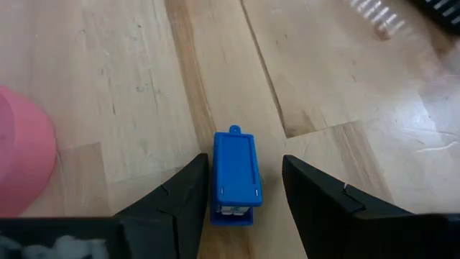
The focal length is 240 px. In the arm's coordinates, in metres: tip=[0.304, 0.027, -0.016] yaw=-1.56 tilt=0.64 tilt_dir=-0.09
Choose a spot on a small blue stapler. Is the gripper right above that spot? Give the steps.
Small blue stapler: pixel (233, 176)
Going straight down, the gripper lands at: (251, 169)
Error right in the image: about -0.010 m
Error up in the image: about -0.005 m
Image right, in the arm's axes = (cos(yaw), sin(yaw)) = (cos(-1.56), sin(-1.56)) = (0.011, -1.000)
Image up, in the arm's axes = (-sin(yaw), cos(yaw)) = (1.000, 0.011)
Move = error right * image right + error up * image up = -0.010 * (0.011, -1.000) + (-0.005) * (1.000, 0.011) = (-0.005, 0.010) m
Goal = tip + move = (0.304, 0.027) + (-0.005, 0.010) = (0.299, 0.037) m
Length of the move = sqrt((-0.005)^2 + 0.010^2) = 0.011 m
Lined up (within 0.02 m)? 0.011 < 0.02, so yes
